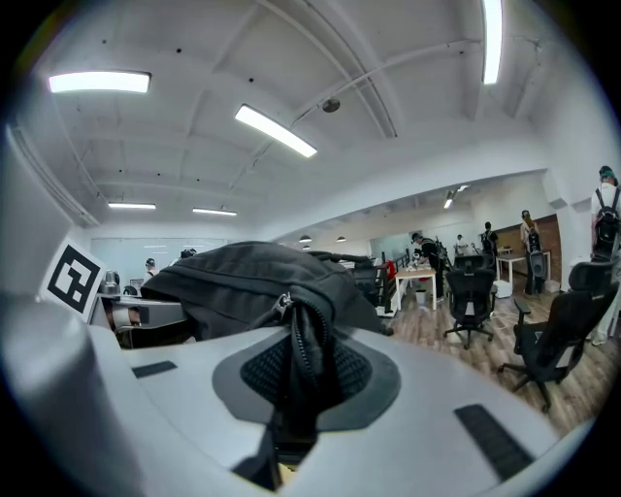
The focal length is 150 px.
Taking the point at 430,149 as the closer one, how much farther is the point at 183,207?
approximately 1.62 m

How far into the scene is the point at 386,149, counting from the camera?
approximately 2.33 m

What's the distance to the point at 233,145 from the camera position?
approximately 2.38 m

What's farther from the viewpoint: the point at 295,165 or the point at 369,157?
the point at 295,165

The point at 244,155 is how far from the camera?
approximately 2.75 m

